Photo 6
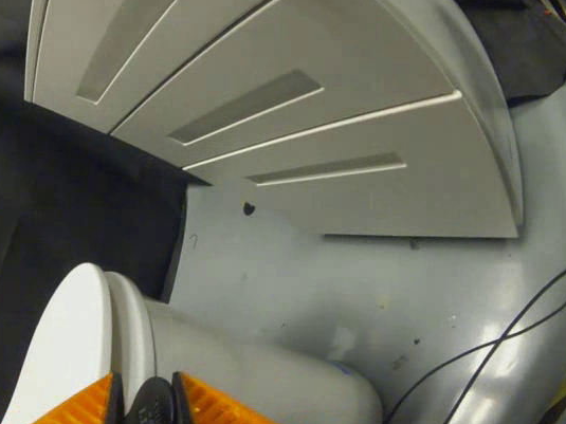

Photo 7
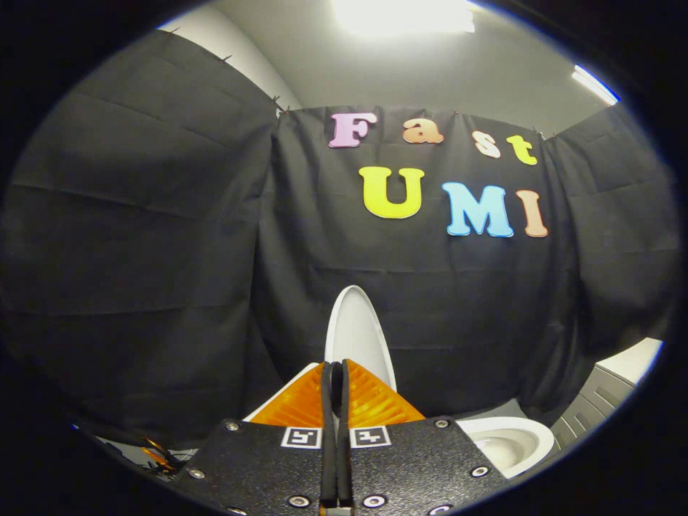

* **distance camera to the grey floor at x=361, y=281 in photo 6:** 584 millimeters
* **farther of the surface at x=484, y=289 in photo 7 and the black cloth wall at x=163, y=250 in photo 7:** the surface at x=484, y=289 in photo 7
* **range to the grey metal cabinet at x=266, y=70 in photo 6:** 191 millimeters
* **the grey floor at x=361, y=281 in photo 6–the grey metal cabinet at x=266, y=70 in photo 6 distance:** 476 millimeters
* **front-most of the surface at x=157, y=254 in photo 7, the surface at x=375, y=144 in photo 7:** the surface at x=157, y=254 in photo 7
